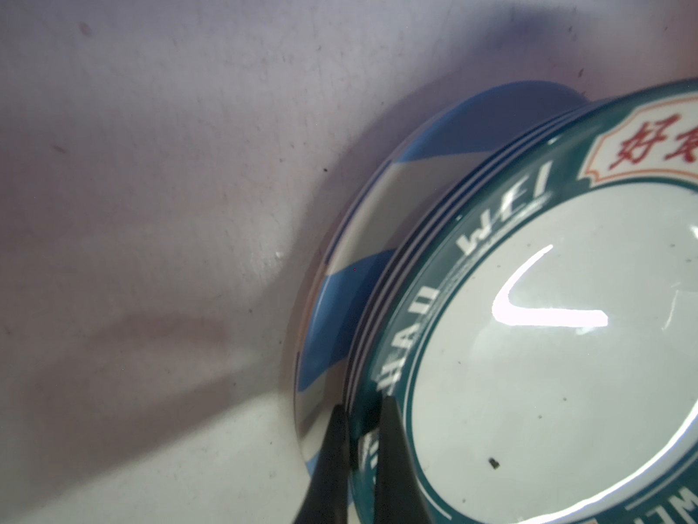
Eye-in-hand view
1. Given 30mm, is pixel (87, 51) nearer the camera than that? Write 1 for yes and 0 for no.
0
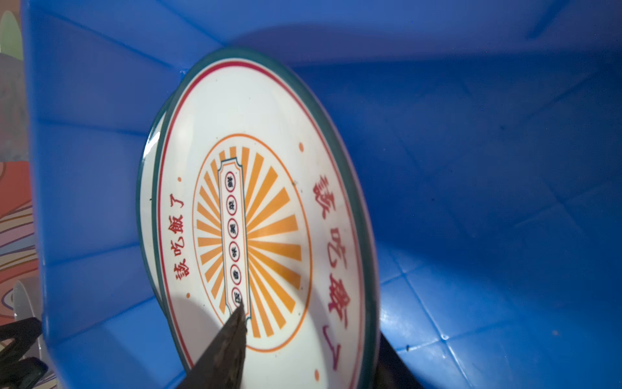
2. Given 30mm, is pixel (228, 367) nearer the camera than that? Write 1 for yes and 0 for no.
0
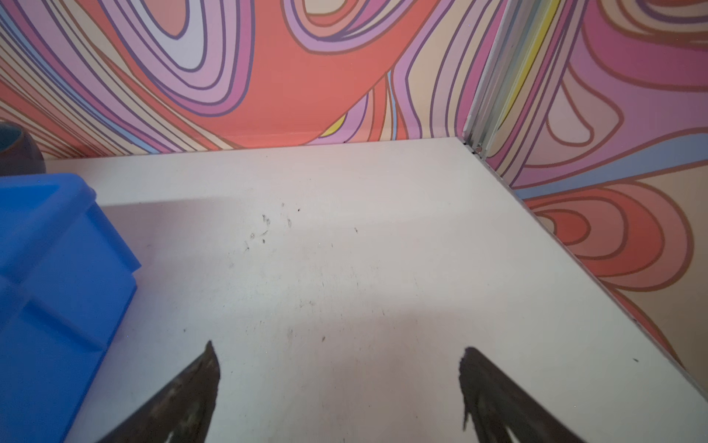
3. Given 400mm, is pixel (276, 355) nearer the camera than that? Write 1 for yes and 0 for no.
1
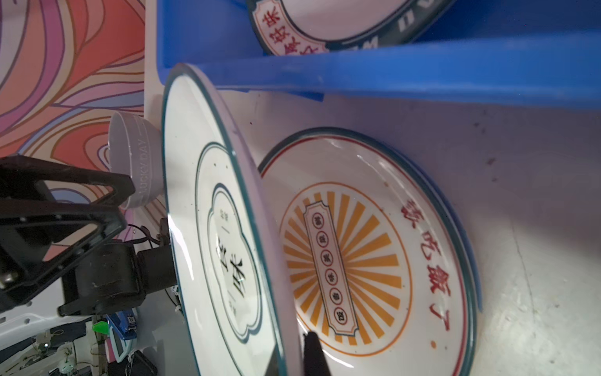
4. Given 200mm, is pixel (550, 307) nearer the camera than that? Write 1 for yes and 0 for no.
1
